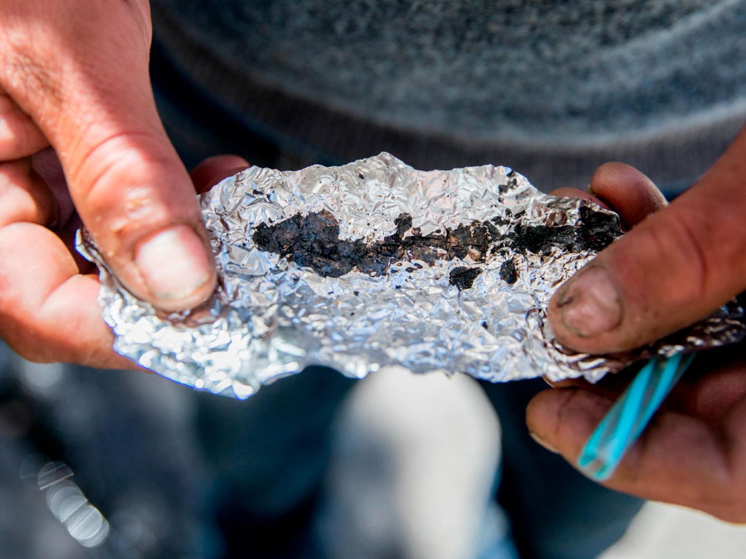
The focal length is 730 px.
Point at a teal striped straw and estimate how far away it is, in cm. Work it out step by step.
Position in the image: (630, 415)
Opposite edges: (586, 473), (679, 353)
Apparent size = √((679 - 586)² + (473 - 353)²) = 152 px
Real size ≈ 3.1 cm
Depth = focal length × real size / apparent size = 730 × 3.1 / 152 = 14.9 cm
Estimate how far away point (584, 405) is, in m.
0.162
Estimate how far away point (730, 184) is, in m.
0.138
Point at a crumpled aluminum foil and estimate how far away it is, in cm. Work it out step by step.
Position in the image: (381, 277)
Opposite edges: (103, 292), (734, 307)
Apparent size = √((734 - 103)² + (307 - 292)²) = 631 px
Real size ≈ 15.8 cm
Depth = focal length × real size / apparent size = 730 × 15.8 / 631 = 18.3 cm
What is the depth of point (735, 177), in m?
0.138
